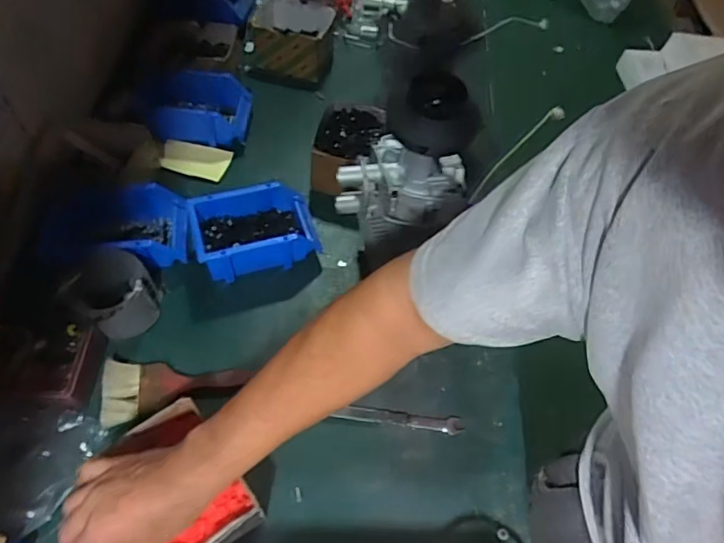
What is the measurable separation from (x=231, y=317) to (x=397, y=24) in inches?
20.87

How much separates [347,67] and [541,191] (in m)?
1.113

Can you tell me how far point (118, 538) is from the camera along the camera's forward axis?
1.457ft

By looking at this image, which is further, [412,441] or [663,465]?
[412,441]

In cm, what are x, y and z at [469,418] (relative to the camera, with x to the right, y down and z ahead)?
(14.5, 19.7, 71.4)

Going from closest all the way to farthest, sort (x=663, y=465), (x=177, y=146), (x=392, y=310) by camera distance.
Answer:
(x=663, y=465) < (x=392, y=310) < (x=177, y=146)

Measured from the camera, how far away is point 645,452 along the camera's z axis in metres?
0.264

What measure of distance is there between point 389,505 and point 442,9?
0.792 metres

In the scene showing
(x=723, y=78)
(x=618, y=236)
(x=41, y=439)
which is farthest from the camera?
(x=41, y=439)

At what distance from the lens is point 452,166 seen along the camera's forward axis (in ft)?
2.193

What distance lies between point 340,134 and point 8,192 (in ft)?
1.632

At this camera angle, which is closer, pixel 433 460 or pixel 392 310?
pixel 392 310

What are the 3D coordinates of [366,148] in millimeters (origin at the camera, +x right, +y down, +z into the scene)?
(8, -214, 915)

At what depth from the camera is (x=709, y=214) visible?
192 millimetres

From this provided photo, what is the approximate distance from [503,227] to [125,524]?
15.34 inches

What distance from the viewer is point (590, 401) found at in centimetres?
78.6

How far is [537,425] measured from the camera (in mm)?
798

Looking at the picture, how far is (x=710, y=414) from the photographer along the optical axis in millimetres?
230

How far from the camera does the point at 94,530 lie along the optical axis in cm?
44.1

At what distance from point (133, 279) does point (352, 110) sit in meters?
0.467

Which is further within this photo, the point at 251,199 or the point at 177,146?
the point at 177,146

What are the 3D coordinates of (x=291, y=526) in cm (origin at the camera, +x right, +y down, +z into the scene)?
(-8.3, 29.7, 62.2)

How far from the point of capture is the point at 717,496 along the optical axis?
23.9 centimetres
